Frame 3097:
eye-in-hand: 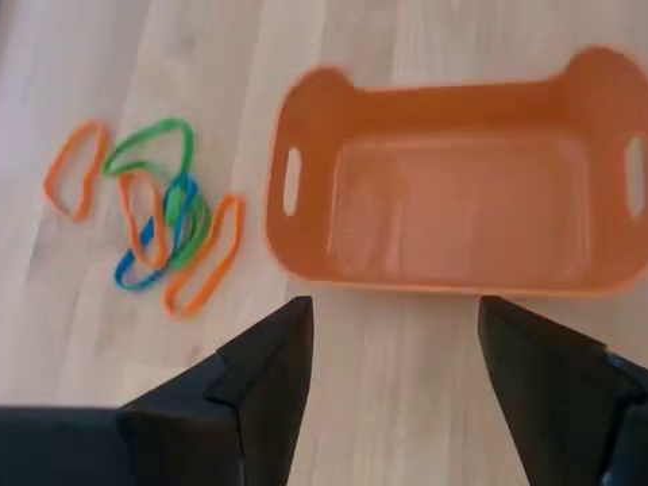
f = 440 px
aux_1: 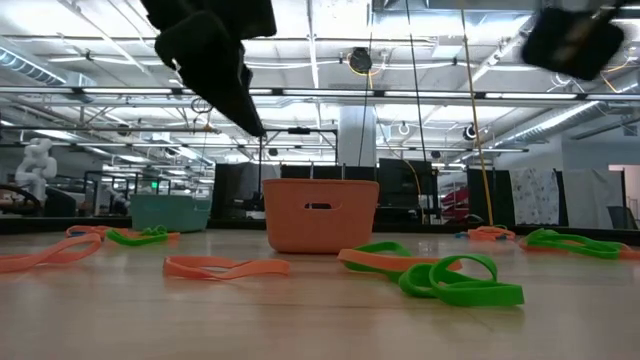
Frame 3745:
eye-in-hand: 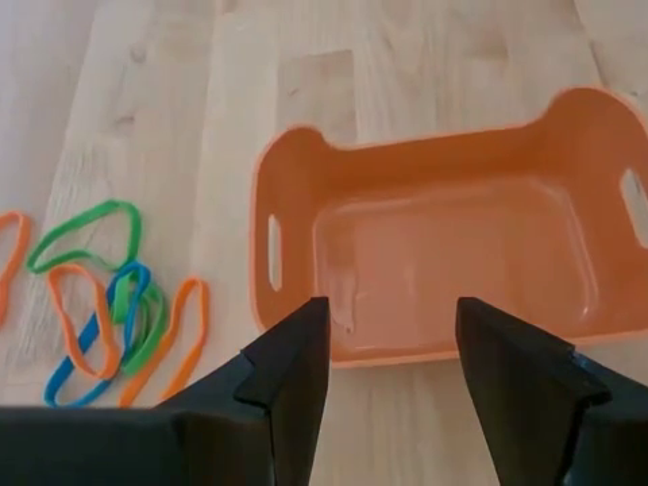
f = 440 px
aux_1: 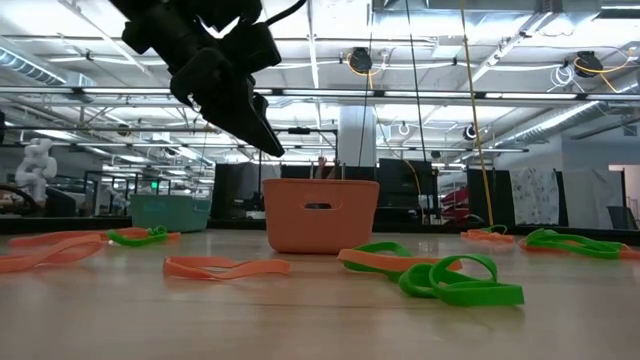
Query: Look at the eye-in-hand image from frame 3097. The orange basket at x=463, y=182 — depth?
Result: 22.4 centimeters.
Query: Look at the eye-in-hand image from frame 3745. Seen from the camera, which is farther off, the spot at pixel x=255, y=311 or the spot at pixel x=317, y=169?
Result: The spot at pixel x=317, y=169.
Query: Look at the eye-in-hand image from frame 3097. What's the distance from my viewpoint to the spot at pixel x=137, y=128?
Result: 30.7 centimeters.
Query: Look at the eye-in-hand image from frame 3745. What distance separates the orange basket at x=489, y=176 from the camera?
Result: 21.5 centimeters.
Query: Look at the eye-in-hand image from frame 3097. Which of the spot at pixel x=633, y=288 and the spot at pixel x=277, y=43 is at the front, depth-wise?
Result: The spot at pixel x=633, y=288.
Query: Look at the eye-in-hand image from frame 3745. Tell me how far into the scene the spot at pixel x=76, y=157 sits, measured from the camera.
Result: 28.4 centimeters.
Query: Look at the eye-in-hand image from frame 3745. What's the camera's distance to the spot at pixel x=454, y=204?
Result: 21.8 centimeters.
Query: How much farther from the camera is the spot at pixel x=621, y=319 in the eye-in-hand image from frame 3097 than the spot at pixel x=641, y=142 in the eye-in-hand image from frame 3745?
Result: 3.3 centimeters.
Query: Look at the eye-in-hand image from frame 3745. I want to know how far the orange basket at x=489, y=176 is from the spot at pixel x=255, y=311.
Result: 13.4 centimeters.
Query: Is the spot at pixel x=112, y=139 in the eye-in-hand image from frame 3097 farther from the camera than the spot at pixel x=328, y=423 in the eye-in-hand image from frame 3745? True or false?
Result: True.
